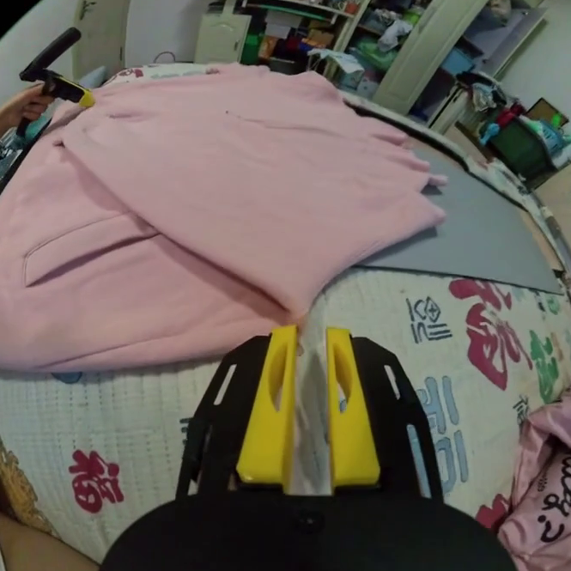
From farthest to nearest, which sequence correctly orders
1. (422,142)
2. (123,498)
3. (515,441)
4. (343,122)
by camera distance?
(422,142) → (343,122) → (515,441) → (123,498)

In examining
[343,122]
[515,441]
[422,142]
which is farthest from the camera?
[422,142]

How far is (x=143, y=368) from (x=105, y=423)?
6.2 centimetres

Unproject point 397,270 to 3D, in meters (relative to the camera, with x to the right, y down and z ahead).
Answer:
(0.162, -0.026, 0.329)

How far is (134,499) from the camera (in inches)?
4.90

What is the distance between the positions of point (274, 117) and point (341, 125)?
0.552 ft

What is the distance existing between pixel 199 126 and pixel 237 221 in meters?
0.240

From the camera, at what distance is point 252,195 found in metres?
0.324

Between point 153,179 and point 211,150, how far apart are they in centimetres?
10.9

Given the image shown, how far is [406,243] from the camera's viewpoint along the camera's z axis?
36.7 centimetres

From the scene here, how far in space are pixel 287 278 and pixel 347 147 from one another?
394mm

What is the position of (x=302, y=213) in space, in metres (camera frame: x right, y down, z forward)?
(0.022, -0.099, 0.328)

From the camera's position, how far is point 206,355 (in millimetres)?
205

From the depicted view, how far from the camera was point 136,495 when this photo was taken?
0.127 meters

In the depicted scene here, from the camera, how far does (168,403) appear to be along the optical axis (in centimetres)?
17.8

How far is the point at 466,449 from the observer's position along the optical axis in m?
0.202

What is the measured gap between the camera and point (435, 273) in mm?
353

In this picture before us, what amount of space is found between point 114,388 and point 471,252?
2.110 feet

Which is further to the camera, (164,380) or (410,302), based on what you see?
(410,302)

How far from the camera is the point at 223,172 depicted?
334 mm

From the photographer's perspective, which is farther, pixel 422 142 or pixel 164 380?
pixel 422 142

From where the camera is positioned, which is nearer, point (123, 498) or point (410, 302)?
point (123, 498)

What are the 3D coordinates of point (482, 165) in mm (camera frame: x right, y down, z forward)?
(1172, -820, 1104)
